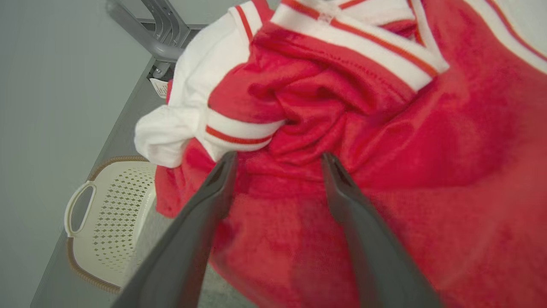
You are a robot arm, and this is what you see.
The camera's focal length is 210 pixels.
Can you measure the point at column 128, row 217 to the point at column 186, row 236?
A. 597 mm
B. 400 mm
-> A
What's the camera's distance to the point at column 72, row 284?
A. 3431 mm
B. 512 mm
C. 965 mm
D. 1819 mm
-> B
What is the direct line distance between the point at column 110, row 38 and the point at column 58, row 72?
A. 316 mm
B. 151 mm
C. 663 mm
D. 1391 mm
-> B
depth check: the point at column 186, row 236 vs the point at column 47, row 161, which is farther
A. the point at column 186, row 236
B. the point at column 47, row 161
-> B
